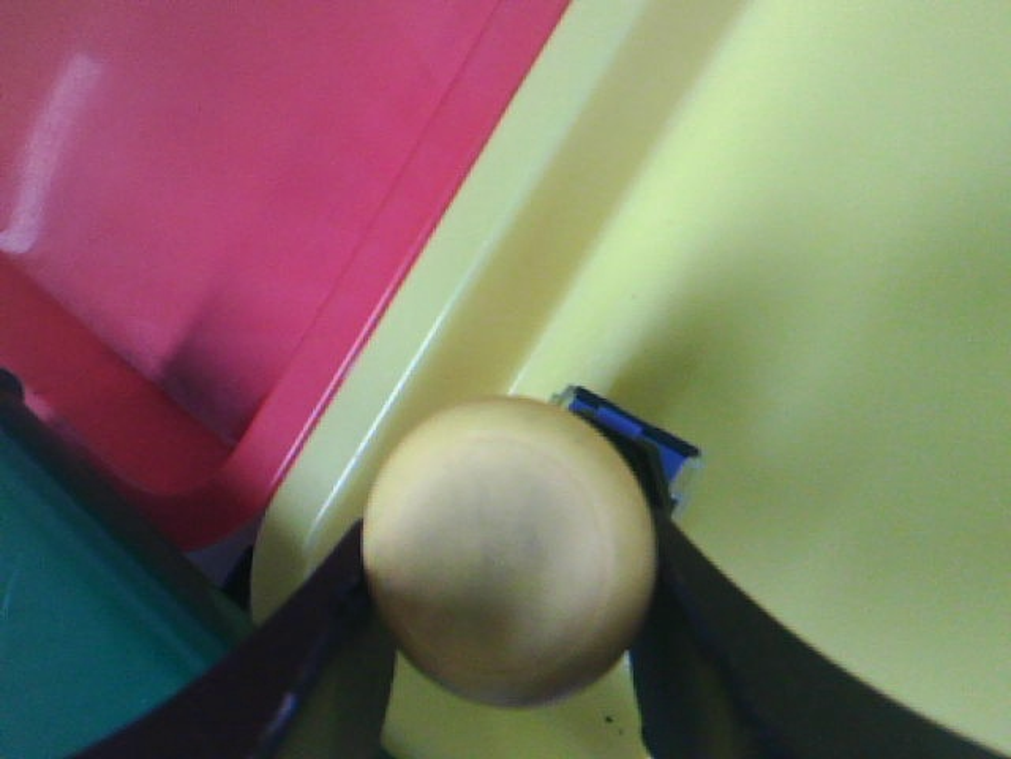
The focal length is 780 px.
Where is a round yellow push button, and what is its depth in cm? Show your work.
Location: (511, 549)
Endpoints: (438, 415), (581, 686)
Size in pixels = √((581 - 438)² + (686 - 415)²) = 306 px
True size ≈ 3.8 cm
Distance from the camera = focal length × true size / size in pixels = 780 × 3.8 / 306 = 9.7 cm
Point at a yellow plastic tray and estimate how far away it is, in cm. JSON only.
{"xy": [822, 315], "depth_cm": 17.0}
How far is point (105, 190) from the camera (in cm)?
24.2
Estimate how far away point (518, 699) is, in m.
0.09
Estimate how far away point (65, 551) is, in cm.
14.8
